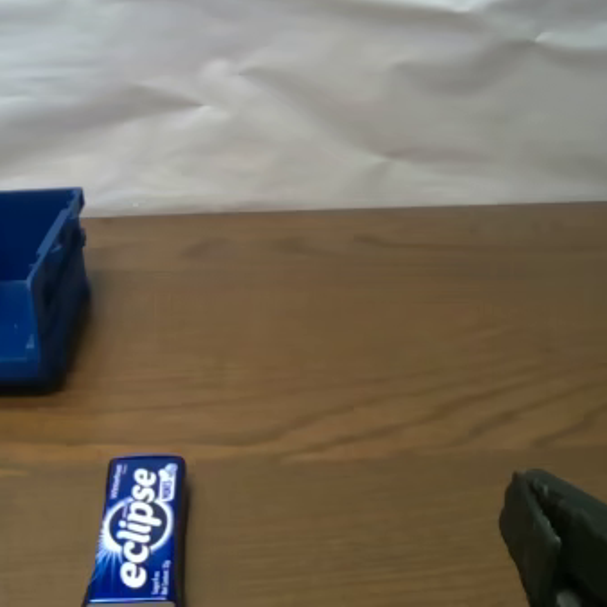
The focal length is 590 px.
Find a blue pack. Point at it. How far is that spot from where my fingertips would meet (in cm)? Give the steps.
Where the fingertips would meet: pixel (237, 470), depth ≈ 9.9 cm
Blue pack: pixel (137, 577), depth ≈ 24.4 cm
Forward = object depth − fingertip depth = 24.4 − 9.9 = 14.5 cm
Right of the fingertips ≈ -4.1 cm
Down from the fingertips ≈ 8.9 cm
Distance = √(forward² + right² + down²) = √(14.5² + (-4.1)² + 8.9²) = 17.5 cm
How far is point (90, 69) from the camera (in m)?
0.54
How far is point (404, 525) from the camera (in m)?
0.29
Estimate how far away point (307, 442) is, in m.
0.34
